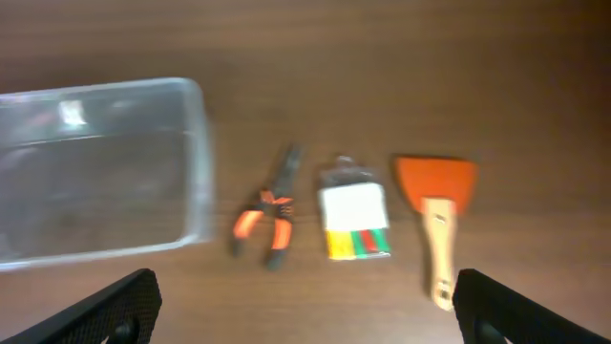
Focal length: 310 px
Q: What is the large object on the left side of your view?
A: A translucent plastic bin
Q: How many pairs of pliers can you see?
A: One
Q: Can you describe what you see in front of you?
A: I see a brown wooden surface with a translucent plastic bin on the left. To the right of it are a pair of pliers with orange and black handles, a small white item with colored stripes along its bottom, and a tool with a flat orange-red head and a pale handle. Two dark gripper fingers show at the bottom corners, and the picture is a bit blurry.
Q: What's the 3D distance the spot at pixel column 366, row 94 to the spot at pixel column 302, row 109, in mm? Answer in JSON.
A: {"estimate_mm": 95}
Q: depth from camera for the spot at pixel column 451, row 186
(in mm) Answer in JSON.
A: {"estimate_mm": 391}
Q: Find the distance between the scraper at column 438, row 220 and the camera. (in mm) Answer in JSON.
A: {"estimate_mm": 376}
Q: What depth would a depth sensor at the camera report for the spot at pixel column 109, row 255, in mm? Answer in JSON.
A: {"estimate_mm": 381}
